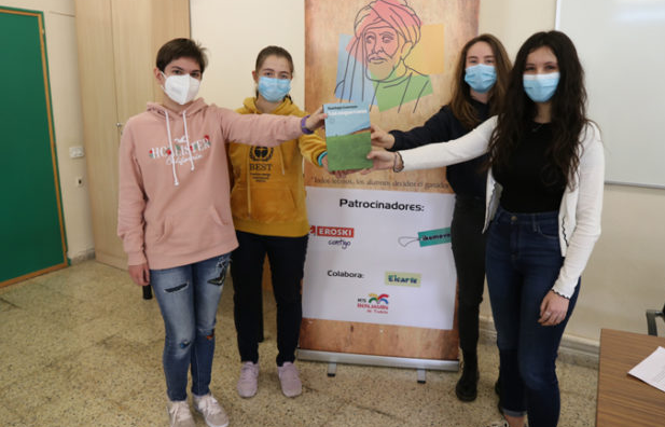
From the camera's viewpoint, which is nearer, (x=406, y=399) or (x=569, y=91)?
(x=569, y=91)

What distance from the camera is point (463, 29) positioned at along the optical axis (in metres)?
2.30

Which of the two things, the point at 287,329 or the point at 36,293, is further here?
the point at 36,293

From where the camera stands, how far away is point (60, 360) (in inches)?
109

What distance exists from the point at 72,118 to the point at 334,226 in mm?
2830

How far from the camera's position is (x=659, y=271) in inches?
99.7

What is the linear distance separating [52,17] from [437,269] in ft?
11.7

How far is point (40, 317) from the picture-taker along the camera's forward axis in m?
3.30

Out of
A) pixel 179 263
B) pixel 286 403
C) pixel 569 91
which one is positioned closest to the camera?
pixel 569 91

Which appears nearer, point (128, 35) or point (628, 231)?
point (628, 231)

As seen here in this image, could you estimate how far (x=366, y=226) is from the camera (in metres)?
2.57

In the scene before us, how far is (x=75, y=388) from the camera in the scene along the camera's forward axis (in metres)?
2.51

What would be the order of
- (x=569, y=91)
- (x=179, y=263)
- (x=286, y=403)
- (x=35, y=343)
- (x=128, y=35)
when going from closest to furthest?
1. (x=569, y=91)
2. (x=179, y=263)
3. (x=286, y=403)
4. (x=35, y=343)
5. (x=128, y=35)

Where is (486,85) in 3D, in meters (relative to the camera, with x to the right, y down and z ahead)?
(0.66, -0.54, 2.08)

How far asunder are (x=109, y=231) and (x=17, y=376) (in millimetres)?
1770

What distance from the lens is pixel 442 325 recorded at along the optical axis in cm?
265

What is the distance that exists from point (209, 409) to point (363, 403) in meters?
0.74

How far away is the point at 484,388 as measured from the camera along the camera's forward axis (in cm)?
257

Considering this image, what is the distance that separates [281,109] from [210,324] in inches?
38.5

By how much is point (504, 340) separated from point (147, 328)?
7.45ft

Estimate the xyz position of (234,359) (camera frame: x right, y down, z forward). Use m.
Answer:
(-0.56, 0.84, 2.81)

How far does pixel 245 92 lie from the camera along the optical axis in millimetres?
3680

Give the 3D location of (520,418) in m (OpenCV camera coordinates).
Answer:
(0.78, 0.86, 2.03)
